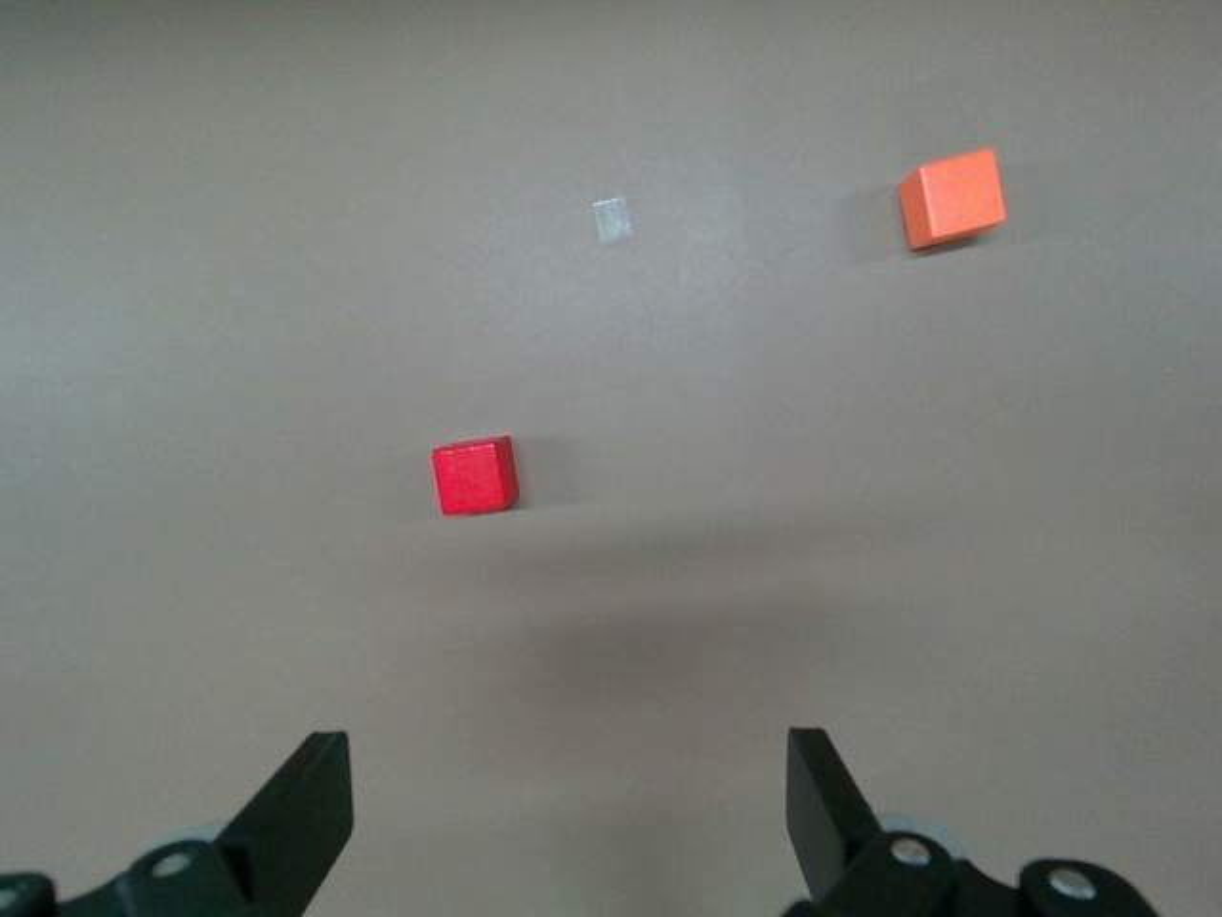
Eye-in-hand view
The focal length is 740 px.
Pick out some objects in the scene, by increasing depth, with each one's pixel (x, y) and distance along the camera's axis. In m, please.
1. orange cube: [961, 195]; 0.488 m
2. red cube: [476, 476]; 0.530 m
3. clear plastic square: [611, 216]; 0.545 m

